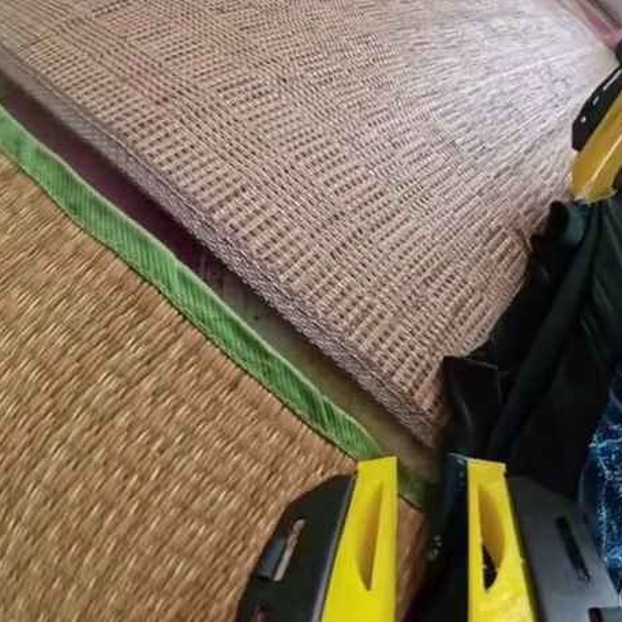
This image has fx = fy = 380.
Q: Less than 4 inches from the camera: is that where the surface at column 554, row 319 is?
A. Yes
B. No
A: B
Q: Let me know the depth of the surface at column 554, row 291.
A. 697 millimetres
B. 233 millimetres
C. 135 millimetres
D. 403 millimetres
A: B
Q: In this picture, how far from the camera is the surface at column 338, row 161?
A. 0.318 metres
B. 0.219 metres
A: B
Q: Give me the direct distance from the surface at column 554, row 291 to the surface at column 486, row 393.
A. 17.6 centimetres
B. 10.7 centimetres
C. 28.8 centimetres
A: B
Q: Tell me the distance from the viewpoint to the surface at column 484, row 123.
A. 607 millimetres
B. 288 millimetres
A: B
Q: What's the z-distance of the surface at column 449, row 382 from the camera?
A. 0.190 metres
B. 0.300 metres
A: A
